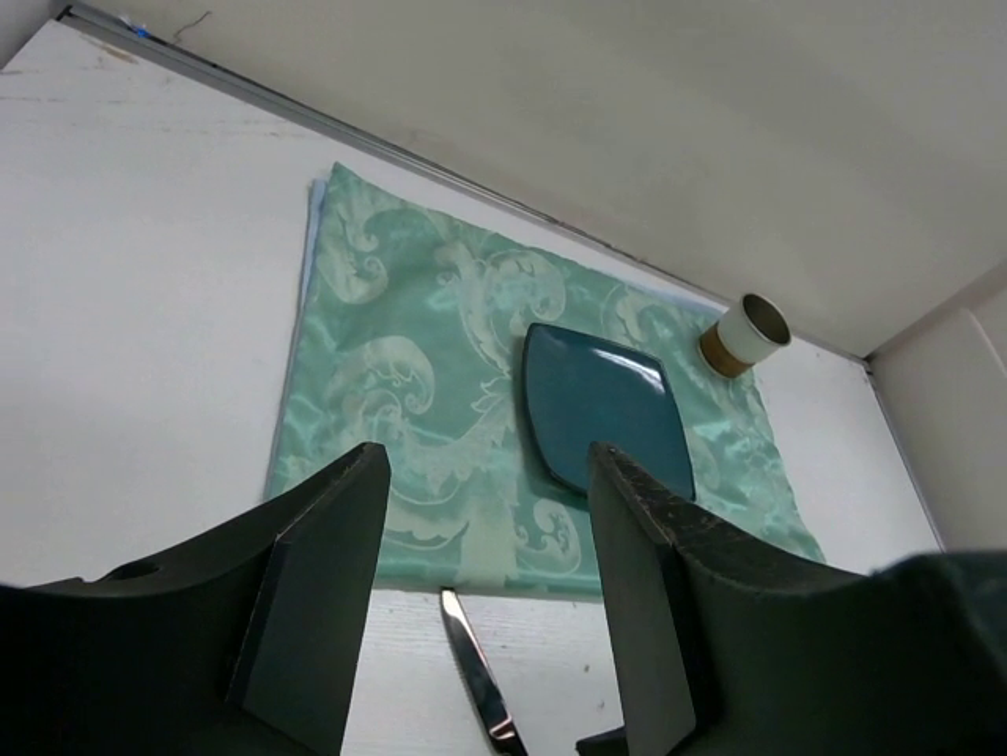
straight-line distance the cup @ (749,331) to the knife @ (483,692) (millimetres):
481
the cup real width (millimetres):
68
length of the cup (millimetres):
104
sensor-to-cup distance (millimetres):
689
